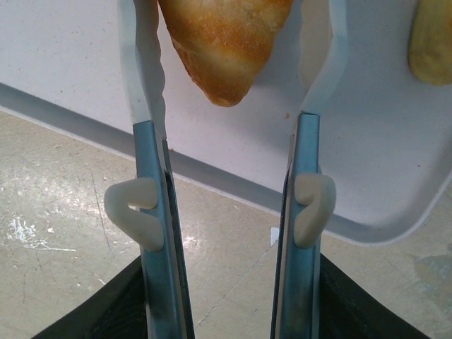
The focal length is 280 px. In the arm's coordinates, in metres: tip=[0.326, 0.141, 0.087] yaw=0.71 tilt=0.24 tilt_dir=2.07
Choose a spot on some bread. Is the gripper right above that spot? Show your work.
Bread: pixel (222, 42)
Spot straight below the gripper: (224, 197)
Gap right in the image: about -0.001 m
Gap up in the image: about 0.076 m
Image right, in the arm's axes = (cos(yaw), sin(yaw)) = (cos(0.71), sin(0.71)) = (0.758, 0.652)
Image up, in the arm's axes = (-sin(yaw), cos(yaw)) = (-0.652, 0.758)
Move = gap right * image right + gap up * image up = -0.001 * (0.758, 0.652) + 0.076 * (-0.652, 0.758) = (-0.050, 0.057) m
New position = tip + move = (0.326, 0.141) + (-0.050, 0.057) = (0.276, 0.198) m
Length of the move = sqrt((-0.050)^2 + 0.057^2) = 0.076 m
Lined up (within 0.02 m)? 0.076 >= 0.02, so no
